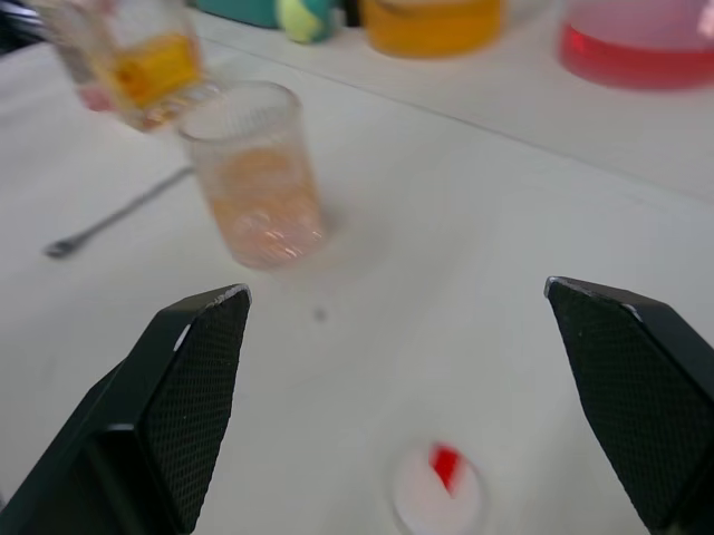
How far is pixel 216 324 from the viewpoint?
81 millimetres

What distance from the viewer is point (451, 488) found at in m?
0.171

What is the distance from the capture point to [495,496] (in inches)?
6.86

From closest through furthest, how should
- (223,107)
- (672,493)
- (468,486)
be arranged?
1. (672,493)
2. (468,486)
3. (223,107)

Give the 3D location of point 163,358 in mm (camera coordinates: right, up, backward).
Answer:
(-29, -14, -64)

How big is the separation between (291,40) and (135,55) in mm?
222

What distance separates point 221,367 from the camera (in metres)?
0.084

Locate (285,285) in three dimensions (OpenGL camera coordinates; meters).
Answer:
(-0.044, -0.015, -0.272)

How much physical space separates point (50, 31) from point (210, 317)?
0.480 metres

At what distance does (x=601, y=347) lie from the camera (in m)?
0.081

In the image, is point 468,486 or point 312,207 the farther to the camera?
point 312,207

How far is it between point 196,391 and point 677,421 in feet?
0.242

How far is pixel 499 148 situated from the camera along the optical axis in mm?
350

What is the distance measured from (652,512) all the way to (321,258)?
0.232m

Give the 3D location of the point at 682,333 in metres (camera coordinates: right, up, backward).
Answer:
(0.052, -0.011, -0.068)

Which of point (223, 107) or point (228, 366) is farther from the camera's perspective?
point (223, 107)

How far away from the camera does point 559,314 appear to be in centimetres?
10.1

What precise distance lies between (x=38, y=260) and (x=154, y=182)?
0.104 meters

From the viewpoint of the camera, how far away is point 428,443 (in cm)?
19.3

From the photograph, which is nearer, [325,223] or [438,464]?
[438,464]

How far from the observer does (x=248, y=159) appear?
229 mm

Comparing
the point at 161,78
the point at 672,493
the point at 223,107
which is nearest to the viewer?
the point at 672,493

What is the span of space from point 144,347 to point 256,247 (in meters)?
0.211
